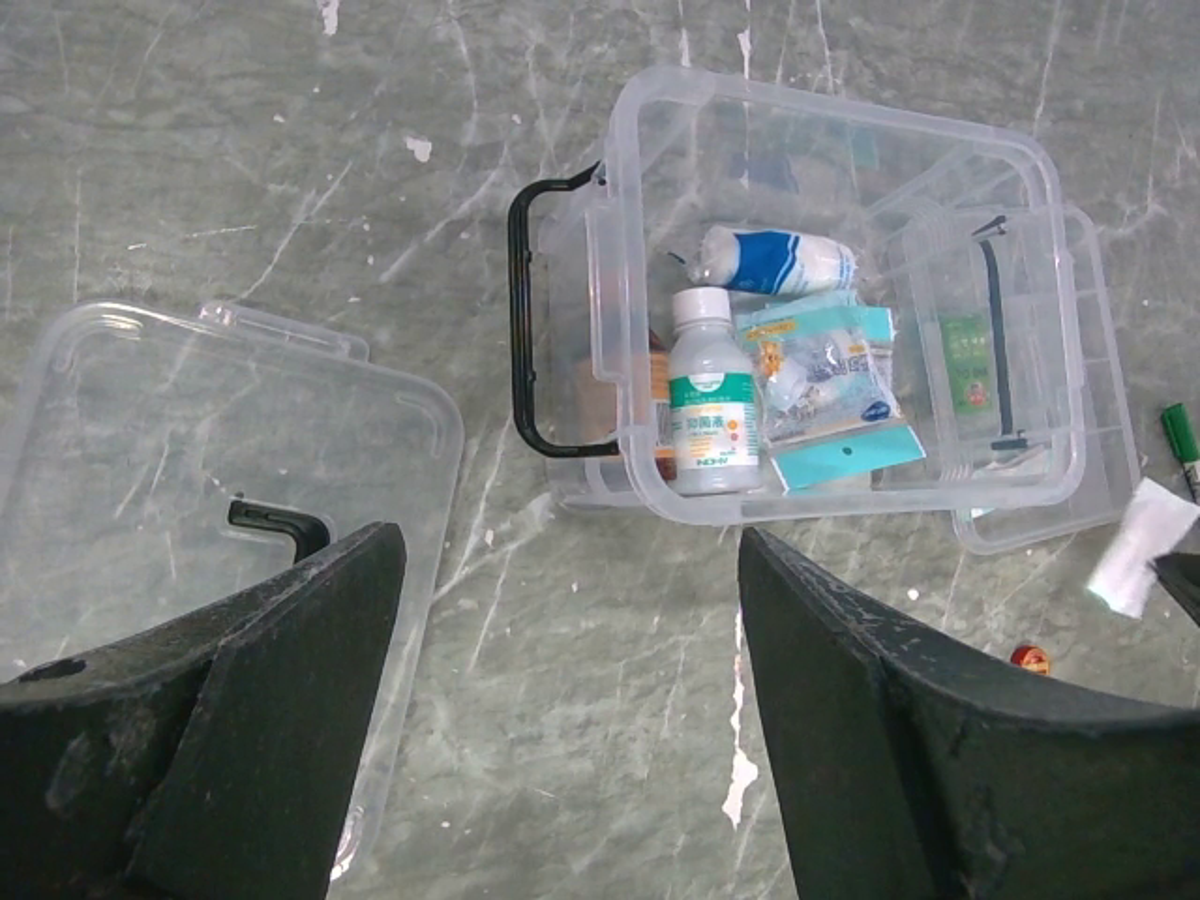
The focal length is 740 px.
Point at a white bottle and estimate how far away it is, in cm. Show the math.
Position in the image: (715, 413)
Opposite edges: (672, 391), (754, 389)
Span in the image = √((754 − 672)² + (391 − 389)²) = 82 px
True span ≈ 3.9 cm
Depth = focal length × true span / span in the image = 740 × 3.9 / 82 = 35.2 cm
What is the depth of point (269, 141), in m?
0.33
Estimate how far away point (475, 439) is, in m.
0.35
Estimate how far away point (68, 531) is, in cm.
29.0
